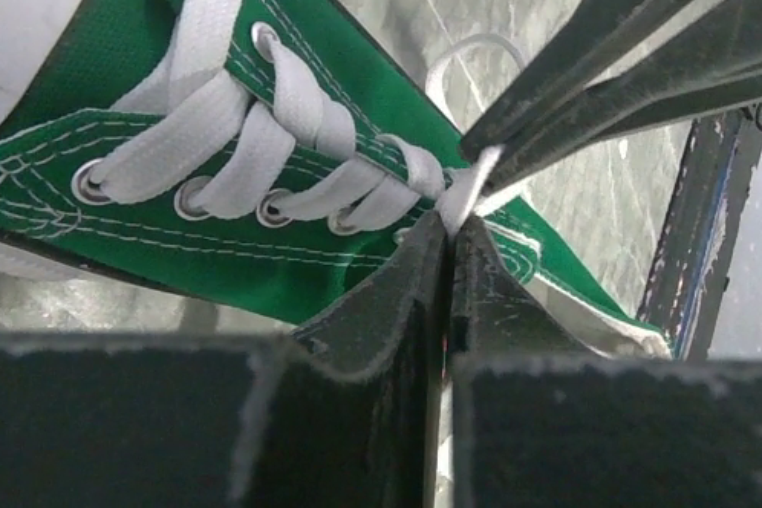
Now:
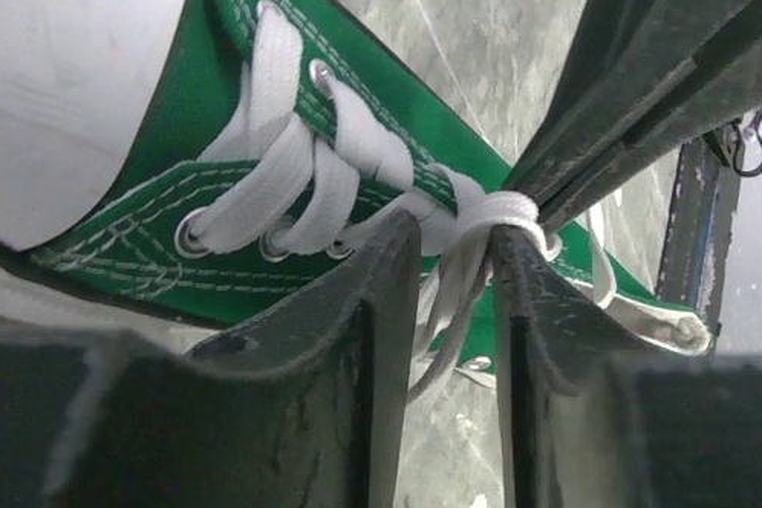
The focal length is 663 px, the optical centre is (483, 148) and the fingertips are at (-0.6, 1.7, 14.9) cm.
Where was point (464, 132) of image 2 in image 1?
[419, 102]
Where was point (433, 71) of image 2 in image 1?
[418, 17]
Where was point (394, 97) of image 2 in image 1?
[346, 66]
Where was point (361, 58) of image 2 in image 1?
[316, 25]
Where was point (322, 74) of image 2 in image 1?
[265, 36]
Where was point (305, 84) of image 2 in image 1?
[241, 44]
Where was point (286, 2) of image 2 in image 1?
out of view
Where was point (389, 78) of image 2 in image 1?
[344, 46]
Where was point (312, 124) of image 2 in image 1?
[246, 84]
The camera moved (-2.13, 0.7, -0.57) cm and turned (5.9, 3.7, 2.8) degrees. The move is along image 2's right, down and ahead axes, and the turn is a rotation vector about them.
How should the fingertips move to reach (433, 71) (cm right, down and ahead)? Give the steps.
Same point in image 1: (418, 17)
Lens distortion: small
Without the rotation = (418, 17) rotated by (-5.9, -3.7, -2.8) degrees = (371, 90)
Shift in x = 371 - 433 = -62 px
Pixels from centre = 371 - 483 = -112 px
Depth = (focal length × move right - pixels from centre × move ahead) / shift = (663 × (-2.13) - (-112) × (-0.57)) / (-62) = (-1412.19 - 63.84) / (-62) = -1476.03 / (-62) = 23.8 cm
Right of the camera = (x - centre x) × depth / focal length = (433 - 483) × 23.8 / 663 = -1.8 cm
Down from the camera = (y - centre y) × depth / focal length = (71 - 148) × 23.8 / 663 = -2.8 cm
Offset = (right, down, depth) - fingertips = (-1.8, -2.8, 23.8) - (-0.6, 1.7, 14.9) = (-1.2, -4.5, 8.9) cm
Between the fingers? no
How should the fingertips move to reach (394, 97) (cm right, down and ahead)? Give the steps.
Same point in image 1: (346, 66)
Lens distortion: small
Without the rotation = (346, 66) rotated by (-5.9, -3.7, -2.8) degrees = (300, 142)
Shift in x = 300 - 394 = -94 px
Pixels from centre = 300 - 483 = -183 px
Depth = (focal length × move right - pixels from centre × move ahead) / shift = (663 × (-2.13) - (-183) × (-0.57)) / (-94) = (-1412.19 - 104.31) / (-94) = -1516.5 / (-94) = 16.1 cm
Right of the camera = (x - centre x) × depth / focal length = (394 - 483) × 16.1 / 663 = -2.2 cm
Down from the camera = (y - centre y) × depth / focal length = (97 - 148) × 16.1 / 663 = -1.2 cm
Offset = (right, down, depth) - fingertips = (-2.2, -1.2, 16.1) - (-0.6, 1.7, 14.9) = (-1.6, -2.9, 1.2) cm
Between the fingers? no
